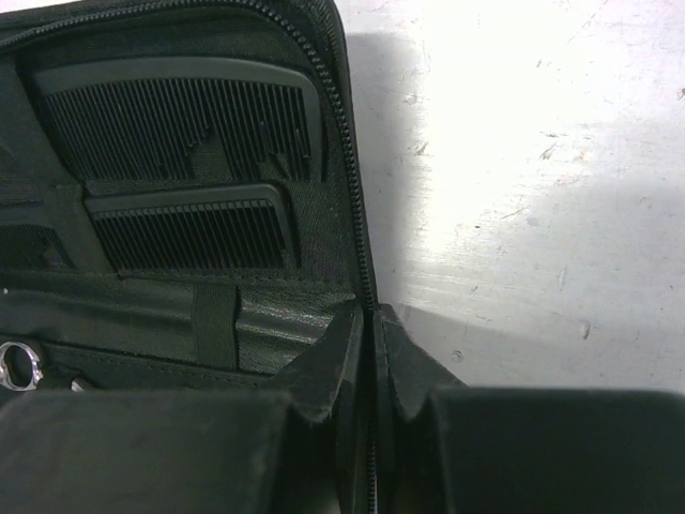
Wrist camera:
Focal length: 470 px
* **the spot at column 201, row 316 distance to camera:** 17 cm
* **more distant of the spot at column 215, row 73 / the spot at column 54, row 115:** the spot at column 54, row 115
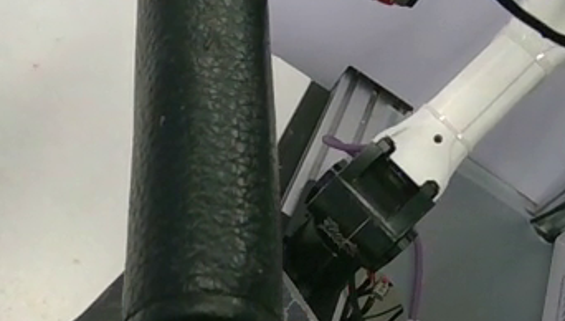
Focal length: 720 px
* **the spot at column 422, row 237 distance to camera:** 75 cm
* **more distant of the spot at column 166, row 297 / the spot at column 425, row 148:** the spot at column 425, row 148
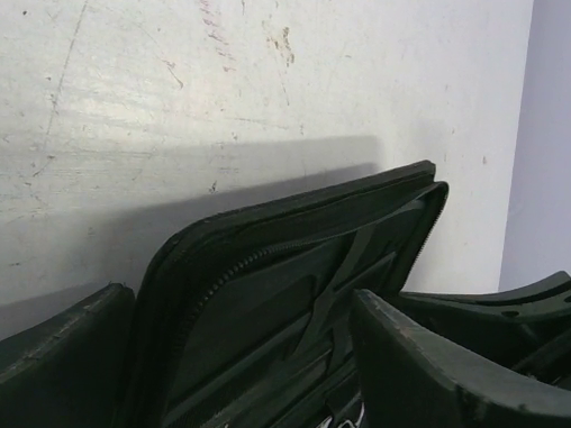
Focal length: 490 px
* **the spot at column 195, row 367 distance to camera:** 16 cm
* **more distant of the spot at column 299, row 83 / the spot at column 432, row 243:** the spot at column 432, row 243
